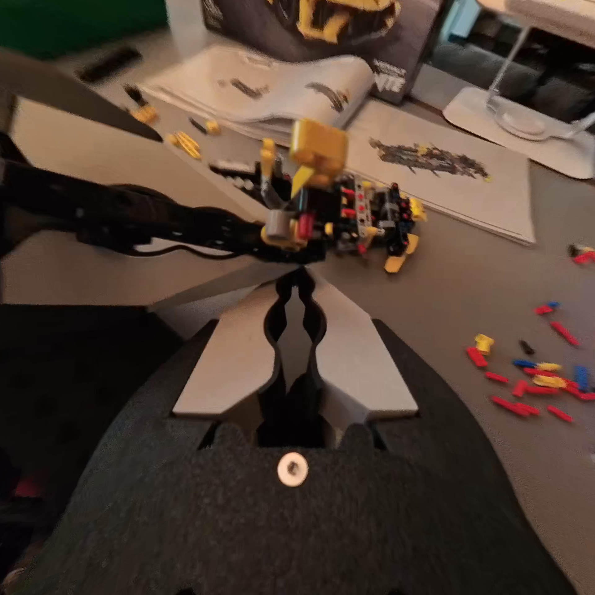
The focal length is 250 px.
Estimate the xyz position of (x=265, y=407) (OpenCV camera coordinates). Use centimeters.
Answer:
(-0.9, 3.1, 7.1)

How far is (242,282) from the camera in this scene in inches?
4.20

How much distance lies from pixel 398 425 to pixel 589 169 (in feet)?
1.792

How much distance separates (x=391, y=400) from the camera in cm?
6.7

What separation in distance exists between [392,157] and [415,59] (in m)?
0.160

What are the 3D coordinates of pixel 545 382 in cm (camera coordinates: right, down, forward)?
(19.1, 6.6, 19.2)

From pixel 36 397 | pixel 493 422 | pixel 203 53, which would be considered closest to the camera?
pixel 36 397

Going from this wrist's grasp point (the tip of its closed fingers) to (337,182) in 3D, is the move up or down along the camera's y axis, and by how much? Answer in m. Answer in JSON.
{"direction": "up", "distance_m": 0.100}

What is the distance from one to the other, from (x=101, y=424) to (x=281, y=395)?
0.336 ft

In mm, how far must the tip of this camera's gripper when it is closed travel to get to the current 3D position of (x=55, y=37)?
500

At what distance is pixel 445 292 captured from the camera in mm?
232

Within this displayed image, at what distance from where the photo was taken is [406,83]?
1.219ft

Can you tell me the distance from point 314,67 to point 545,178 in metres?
0.367

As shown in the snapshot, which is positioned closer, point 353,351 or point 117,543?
point 117,543

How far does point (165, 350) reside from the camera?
0.529 feet

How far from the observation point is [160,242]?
4.29 inches

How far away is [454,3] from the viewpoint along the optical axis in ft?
7.921

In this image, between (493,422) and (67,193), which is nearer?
(67,193)

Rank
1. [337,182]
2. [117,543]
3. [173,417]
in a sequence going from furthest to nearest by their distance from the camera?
[337,182], [173,417], [117,543]

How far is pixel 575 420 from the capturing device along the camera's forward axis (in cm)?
18.6

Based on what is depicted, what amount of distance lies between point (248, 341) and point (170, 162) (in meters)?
0.071

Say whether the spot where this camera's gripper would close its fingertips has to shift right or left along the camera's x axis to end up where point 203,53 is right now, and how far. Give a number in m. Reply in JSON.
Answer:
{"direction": "left", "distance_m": 0.152}

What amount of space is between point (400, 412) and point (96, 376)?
169 mm

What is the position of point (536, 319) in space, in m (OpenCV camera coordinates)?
(0.217, 0.020, 0.227)

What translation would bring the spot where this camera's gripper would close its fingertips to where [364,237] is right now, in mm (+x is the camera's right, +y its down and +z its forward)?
(59, -37, 65)

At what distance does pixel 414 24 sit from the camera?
32.6cm
